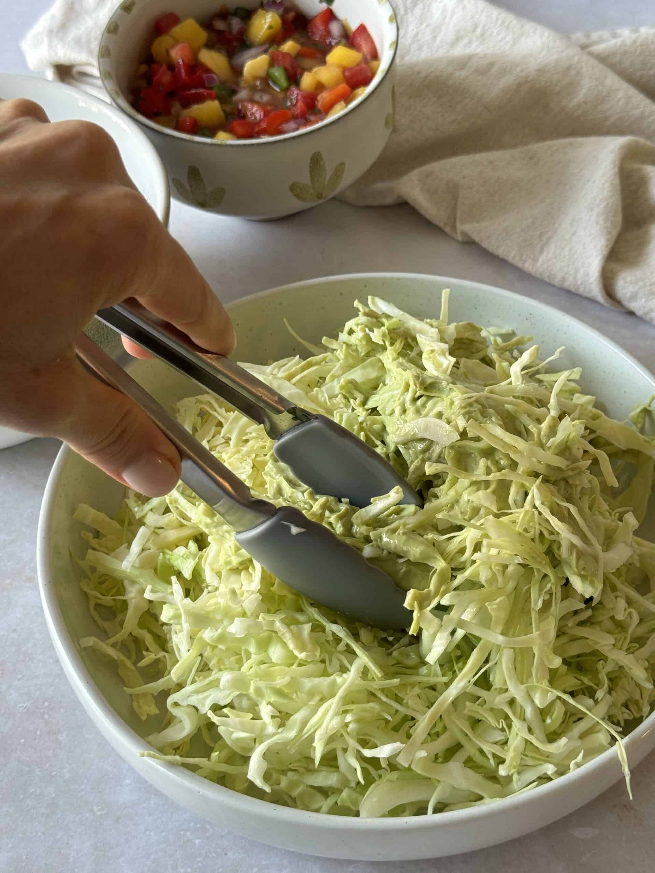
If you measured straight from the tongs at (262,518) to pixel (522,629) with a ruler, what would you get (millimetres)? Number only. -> 111
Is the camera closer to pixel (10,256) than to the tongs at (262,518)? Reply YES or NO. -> YES.
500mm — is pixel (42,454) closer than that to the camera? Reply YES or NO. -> NO.
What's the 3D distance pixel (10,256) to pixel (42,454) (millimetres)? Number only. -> 246
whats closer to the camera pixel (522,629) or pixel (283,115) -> pixel (522,629)
